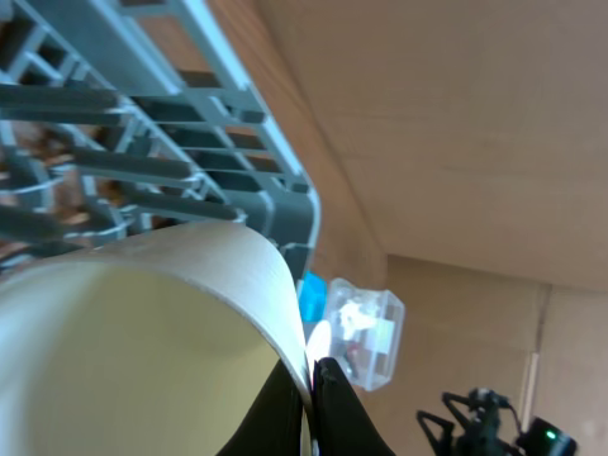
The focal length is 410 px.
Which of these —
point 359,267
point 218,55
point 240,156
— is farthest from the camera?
point 359,267

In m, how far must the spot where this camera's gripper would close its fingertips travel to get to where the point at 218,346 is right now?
0.049

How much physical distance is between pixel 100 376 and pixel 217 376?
0.035 metres

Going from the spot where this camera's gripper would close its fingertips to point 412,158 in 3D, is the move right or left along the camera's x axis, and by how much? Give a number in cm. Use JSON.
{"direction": "right", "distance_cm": 16.7}

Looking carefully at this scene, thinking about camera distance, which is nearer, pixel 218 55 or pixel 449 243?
pixel 218 55

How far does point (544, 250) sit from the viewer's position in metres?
0.887

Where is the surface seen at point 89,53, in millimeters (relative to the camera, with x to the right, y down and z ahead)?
(-110, -90, 211)

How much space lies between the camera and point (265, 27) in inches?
16.80

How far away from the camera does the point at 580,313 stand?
115.6 cm

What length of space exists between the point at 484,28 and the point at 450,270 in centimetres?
101.9

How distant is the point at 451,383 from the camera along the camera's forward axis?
120.3cm

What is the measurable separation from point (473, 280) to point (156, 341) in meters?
1.266

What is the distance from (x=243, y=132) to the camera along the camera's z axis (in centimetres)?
27.5

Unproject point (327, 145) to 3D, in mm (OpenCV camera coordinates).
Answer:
(37, -129, 644)

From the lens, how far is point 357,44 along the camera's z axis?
1.391ft

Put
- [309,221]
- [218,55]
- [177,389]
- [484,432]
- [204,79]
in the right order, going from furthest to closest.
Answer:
[484,432] → [309,221] → [204,79] → [218,55] → [177,389]

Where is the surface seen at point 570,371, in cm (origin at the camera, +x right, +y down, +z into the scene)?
(74.3, 40.1, 112.8)

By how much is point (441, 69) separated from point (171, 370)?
40.5 centimetres

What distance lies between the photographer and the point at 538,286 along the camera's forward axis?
1.201 metres

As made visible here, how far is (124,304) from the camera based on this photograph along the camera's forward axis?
0.125 meters

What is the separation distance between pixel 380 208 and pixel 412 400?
26.25 inches

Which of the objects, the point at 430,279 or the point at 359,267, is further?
the point at 430,279

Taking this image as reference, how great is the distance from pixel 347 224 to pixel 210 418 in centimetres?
70.3

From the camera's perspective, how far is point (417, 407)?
120.9 cm

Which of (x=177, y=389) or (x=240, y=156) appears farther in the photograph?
(x=240, y=156)

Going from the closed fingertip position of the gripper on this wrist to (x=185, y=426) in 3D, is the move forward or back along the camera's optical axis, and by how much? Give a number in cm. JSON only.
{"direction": "forward", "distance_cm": 2.9}

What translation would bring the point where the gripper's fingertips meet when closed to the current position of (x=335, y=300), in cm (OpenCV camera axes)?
(5.9, 10.5, 69.1)
